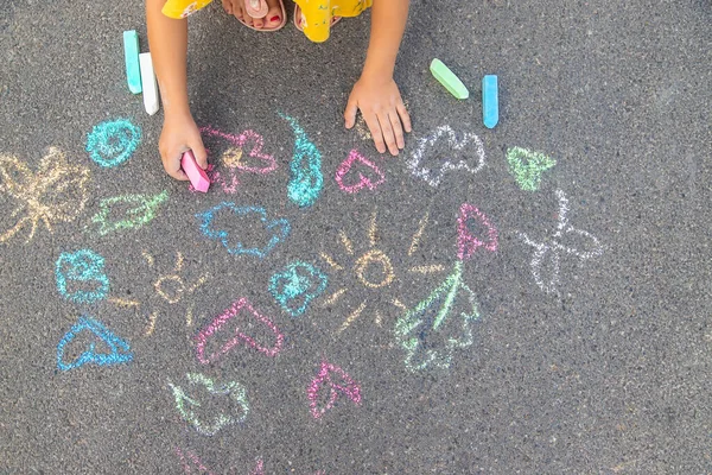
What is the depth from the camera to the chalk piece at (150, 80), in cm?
213.9
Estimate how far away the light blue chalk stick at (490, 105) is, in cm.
211.1
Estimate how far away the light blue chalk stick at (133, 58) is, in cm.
215.8
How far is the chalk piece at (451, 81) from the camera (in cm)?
211.7
